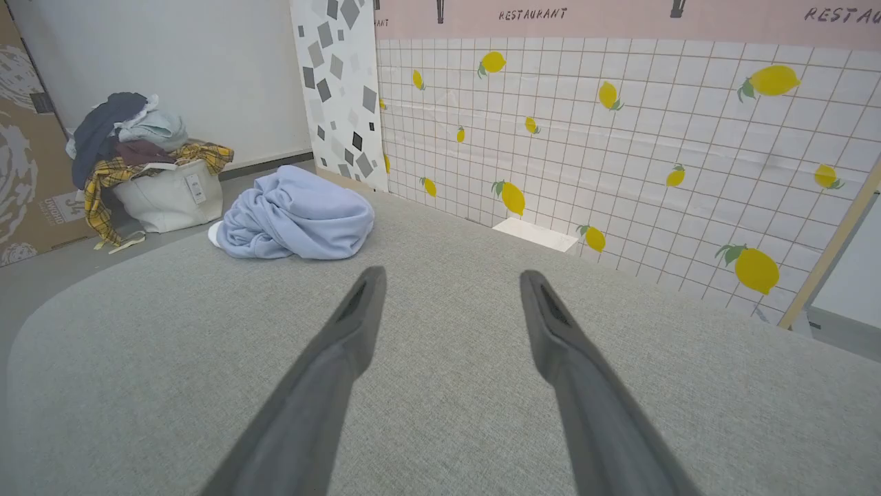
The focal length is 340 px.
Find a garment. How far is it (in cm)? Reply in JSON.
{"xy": [124, 104], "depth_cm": 115.6}
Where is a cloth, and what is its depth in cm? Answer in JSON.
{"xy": [298, 214], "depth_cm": 37.9}
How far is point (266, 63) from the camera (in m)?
1.708
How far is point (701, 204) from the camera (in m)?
0.712
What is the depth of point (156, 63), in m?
1.407
